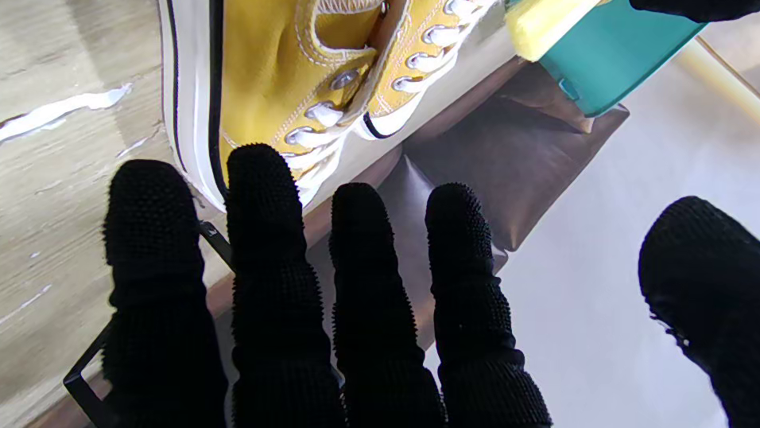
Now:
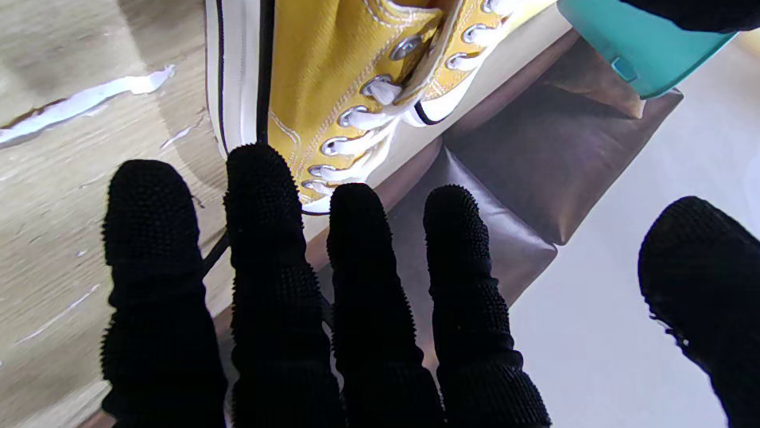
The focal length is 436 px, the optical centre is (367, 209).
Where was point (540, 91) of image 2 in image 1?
[496, 104]
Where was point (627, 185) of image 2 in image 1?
[574, 196]
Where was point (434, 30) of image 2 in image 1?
[369, 65]
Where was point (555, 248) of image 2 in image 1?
[506, 254]
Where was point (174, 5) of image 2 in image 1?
[132, 31]
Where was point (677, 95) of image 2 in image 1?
[624, 112]
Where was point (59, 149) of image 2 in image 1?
[17, 158]
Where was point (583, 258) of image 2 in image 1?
[531, 265]
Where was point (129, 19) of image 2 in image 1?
[89, 44]
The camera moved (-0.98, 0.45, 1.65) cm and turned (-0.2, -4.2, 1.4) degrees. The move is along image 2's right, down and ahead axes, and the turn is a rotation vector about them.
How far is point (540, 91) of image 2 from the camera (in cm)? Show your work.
In image 1: (496, 104)
Lens distortion: small
With the camera's turn undone = (496, 104) rotated by (0.2, 4.2, -1.4) degrees = (529, 96)
Disparity in x = 529 - 540 = -11 px
Pixels from centre = 529 - 367 = 162 px
Depth = (focal length * move right - pixels from centre * move ahead) / disparity = (436 * (-0.98) - 162 * 1.65) / (-11) = (-427.28 - 267.3) / (-11) = -694.58 / (-11) = 63.1 cm
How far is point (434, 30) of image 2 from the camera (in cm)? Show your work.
In image 1: (369, 65)
Lens distortion: small
With the camera's turn undone = (369, 65) rotated by (0.2, 4.2, -1.4) degrees = (397, 63)
Disparity in x = 397 - 434 = -37 px
Pixels from centre = 397 - 367 = 30 px
Depth = (focal length * move right - pixels from centre * move ahead) / disparity = (436 * (-0.98) - 30 * 1.65) / (-37) = (-427.28 - 49.5) / (-37) = -476.78 / (-37) = 12.9 cm
